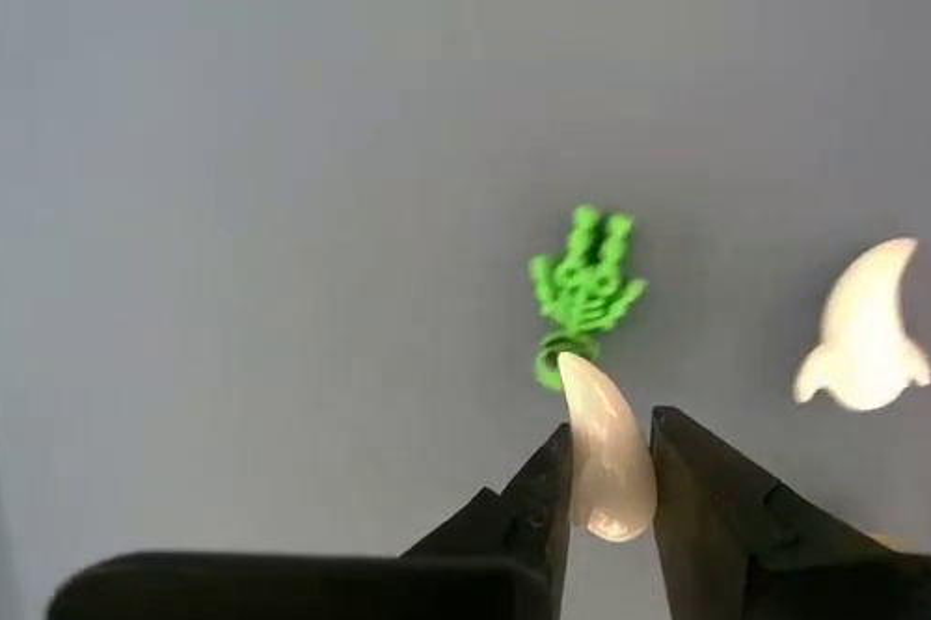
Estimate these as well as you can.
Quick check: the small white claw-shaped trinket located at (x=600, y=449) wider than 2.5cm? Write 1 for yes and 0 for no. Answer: 0
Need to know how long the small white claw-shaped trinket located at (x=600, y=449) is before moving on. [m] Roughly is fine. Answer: 0.03m
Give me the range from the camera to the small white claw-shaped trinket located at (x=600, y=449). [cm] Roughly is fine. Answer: 9cm
